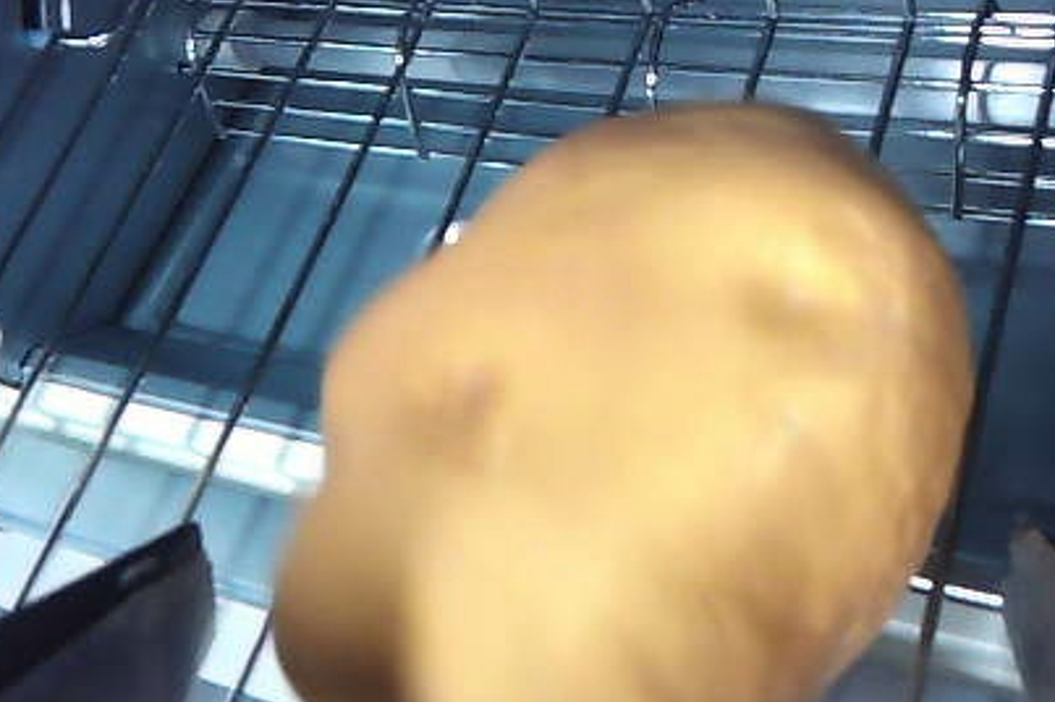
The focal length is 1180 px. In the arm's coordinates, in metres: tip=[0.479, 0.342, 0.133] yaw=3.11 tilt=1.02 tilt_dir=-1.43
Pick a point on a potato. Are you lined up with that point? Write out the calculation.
Potato: at (632, 464)
Going straight down, the gripper lands at: (608, 554)
Gap right in the picture ≈ 0.012 m
Gap up in the picture ≈ -0.010 m, ignoring height (the point only appears above the landing spot because of the viewpoint)
Picture right, in the arm's axes = (cos(yaw), sin(yaw)) = (cos(3.11), sin(3.11)) = (-1.000, 0.032)
Picture up, in the arm's axes = (-sin(yaw), cos(yaw)) = (-0.032, -1.000)
Move = gap right × picture right + gap up × picture up = 0.012 × (-1.000, 0.032) + (-0.010) × (-0.032, -1.000) = (-0.012, 0.010) m
Goal = tip + move = (0.479, 0.342) + (-0.012, 0.010) = (0.467, 0.352) m
Length of the move = √((-0.012)² + 0.010²) = 0.016 m
Lined up (within 0.02 m)? 0.016 < 0.02, so yes
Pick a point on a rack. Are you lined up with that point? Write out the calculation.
Rack: at (535, 66)
Going straight down, the gripper lands at: (608, 554)
Gap right in the picture ≈ -0.034 m
Gap up in the picture ≈ 0.153 m
Picture right, in the arm's axes = (cos(yaw), sin(yaw)) = (cos(3.11), sin(3.11)) = (-1.000, 0.032)
Picture up, in the arm's axes = (-sin(yaw), cos(yaw)) = (-0.032, -1.000)
Move = gap right × picture right + gap up × picture up = -0.034 × (-1.000, 0.032) + 0.153 × (-0.032, -1.000) = (0.029, -0.154) m
Goal = tip + move = (0.479, 0.342) + (0.029, -0.154) = (0.508, 0.188) m
Length of the move = √(0.029² + (-0.154)²) = 0.157 m
Lined up (within 0.02 m)? 0.157 ≥ 0.02, so no
